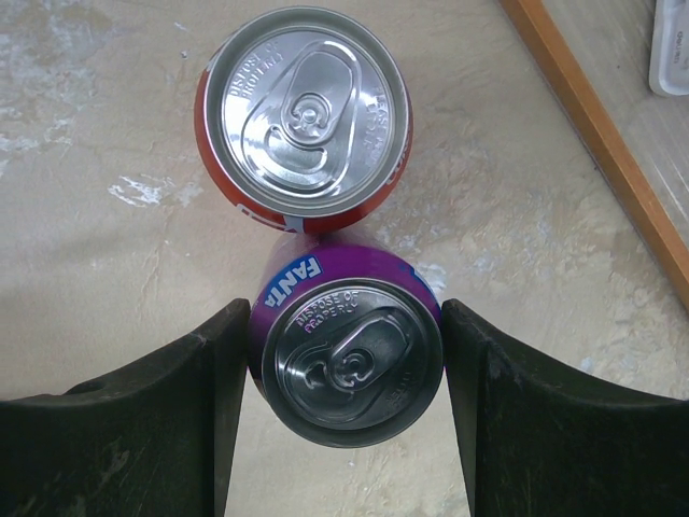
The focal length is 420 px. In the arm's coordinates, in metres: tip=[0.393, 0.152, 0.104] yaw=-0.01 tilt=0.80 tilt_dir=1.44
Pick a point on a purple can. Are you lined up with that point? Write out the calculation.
Purple can: at (346, 344)
Where the gripper would land if lowered vertically: (348, 309)
Error right in the picture ≈ -0.005 m
Error up in the picture ≈ -0.003 m
Picture right, in the arm's axes = (cos(yaw), sin(yaw)) = (cos(-0.01), sin(-0.01)) = (1.000, -0.010)
Picture up, in the arm's axes = (-sin(yaw), cos(yaw)) = (0.010, 1.000)
Move = error right * picture right + error up * picture up = -0.005 * (1.000, -0.010) + (-0.003) * (0.010, 1.000) = (-0.005, -0.003) m
Target = tip + move = (0.393, 0.152) + (-0.005, -0.003) = (0.388, 0.149) m
Length of the move = sqrt((-0.005)^2 + (-0.003)^2) = 0.006 m
Lined up (within 0.02 m)? 0.006 < 0.02, so yes
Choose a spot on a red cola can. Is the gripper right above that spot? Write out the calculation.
Red cola can: at (303, 110)
Where the gripper would land if lowered vertically: (348, 309)
Error right in the picture ≈ -0.016 m
Error up in the picture ≈ 0.060 m
Picture right, in the arm's axes = (cos(yaw), sin(yaw)) = (cos(-0.01), sin(-0.01)) = (1.000, -0.010)
Picture up, in the arm's axes = (-sin(yaw), cos(yaw)) = (0.010, 1.000)
Move = error right * picture right + error up * picture up = -0.016 * (1.000, -0.010) + 0.060 * (0.010, 1.000) = (-0.015, 0.060) m
Target = tip + move = (0.393, 0.152) + (-0.015, 0.060) = (0.378, 0.212) m
Length of the move = sqrt((-0.015)^2 + 0.060^2) = 0.062 m
Lined up (within 0.02 m)? 0.062 >= 0.02, so no
